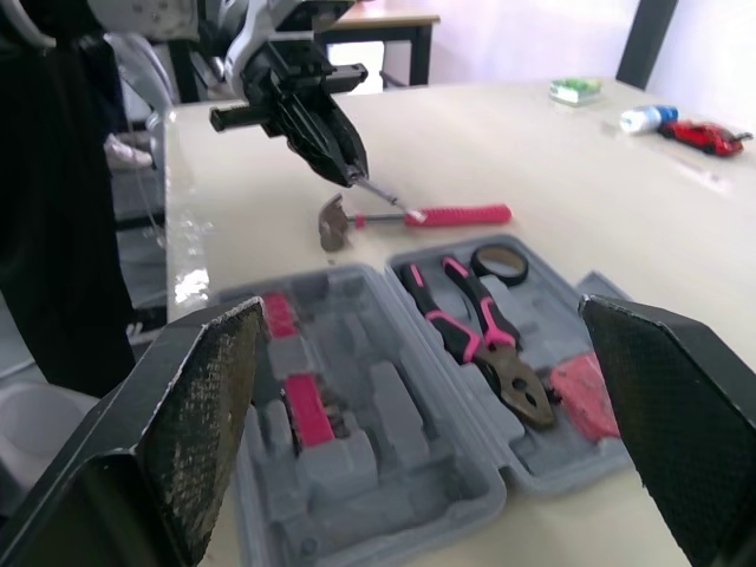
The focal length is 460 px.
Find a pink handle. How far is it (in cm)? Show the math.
Pixel: (494, 213)
Opposite edges: (405, 219), (510, 213)
Size in the image = sqrt((510 - 405)**2 + (219 - 213)**2) = 105 px
True size ~ 9.8 cm
Distance = focal length * true size / size in the image = 460 * 9.8 / 105 = 42.9 cm
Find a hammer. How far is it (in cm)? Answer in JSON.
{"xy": [334, 223], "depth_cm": 41.3}
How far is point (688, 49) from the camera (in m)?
0.766
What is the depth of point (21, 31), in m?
0.298
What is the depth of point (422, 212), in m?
0.422
